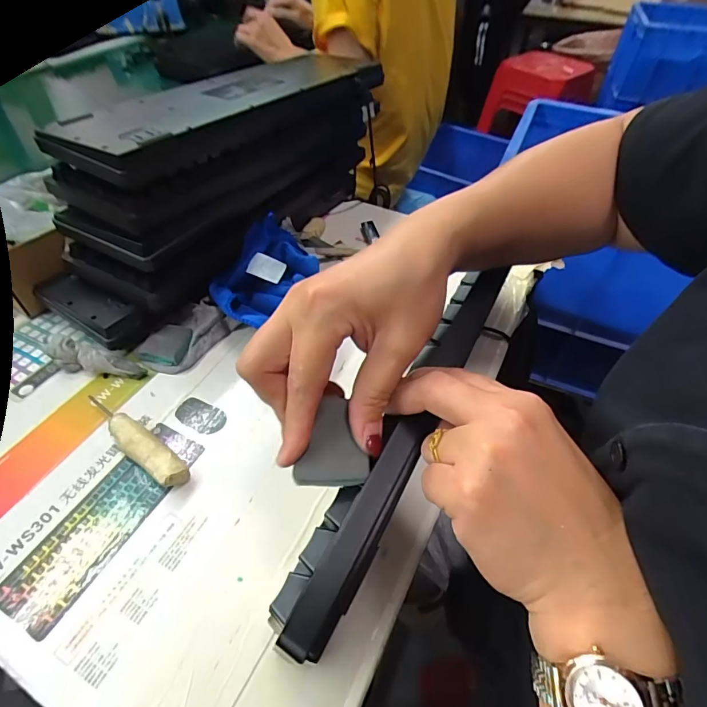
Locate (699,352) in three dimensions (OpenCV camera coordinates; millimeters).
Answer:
(155, 0, 192)

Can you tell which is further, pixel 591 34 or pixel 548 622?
pixel 591 34

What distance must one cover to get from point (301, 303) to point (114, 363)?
0.30 metres

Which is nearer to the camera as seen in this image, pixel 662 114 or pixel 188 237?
pixel 662 114

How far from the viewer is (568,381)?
0.83 m

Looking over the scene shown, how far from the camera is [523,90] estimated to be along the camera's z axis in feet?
5.51

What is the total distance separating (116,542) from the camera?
332 mm

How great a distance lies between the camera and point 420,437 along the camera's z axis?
0.24 m

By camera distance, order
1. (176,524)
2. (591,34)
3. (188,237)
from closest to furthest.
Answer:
1. (176,524)
2. (188,237)
3. (591,34)

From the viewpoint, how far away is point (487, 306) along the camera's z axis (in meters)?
0.33

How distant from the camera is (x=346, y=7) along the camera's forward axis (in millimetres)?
672

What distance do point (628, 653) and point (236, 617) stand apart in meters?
0.24

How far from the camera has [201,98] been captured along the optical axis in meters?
0.48

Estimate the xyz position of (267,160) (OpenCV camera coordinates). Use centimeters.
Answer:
(-10.0, -22.3, 49.5)

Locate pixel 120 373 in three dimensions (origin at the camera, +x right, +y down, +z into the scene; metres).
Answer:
(-0.232, 0.020, 0.427)

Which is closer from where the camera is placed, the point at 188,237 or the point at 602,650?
the point at 602,650

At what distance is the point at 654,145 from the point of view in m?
0.27

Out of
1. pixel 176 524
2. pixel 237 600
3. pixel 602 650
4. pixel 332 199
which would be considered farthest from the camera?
pixel 332 199

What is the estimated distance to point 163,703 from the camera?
26.9 cm

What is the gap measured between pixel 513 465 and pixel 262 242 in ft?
1.25

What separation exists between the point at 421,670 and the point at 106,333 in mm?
814

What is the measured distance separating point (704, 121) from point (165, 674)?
1.541 feet

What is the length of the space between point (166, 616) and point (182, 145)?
396 millimetres
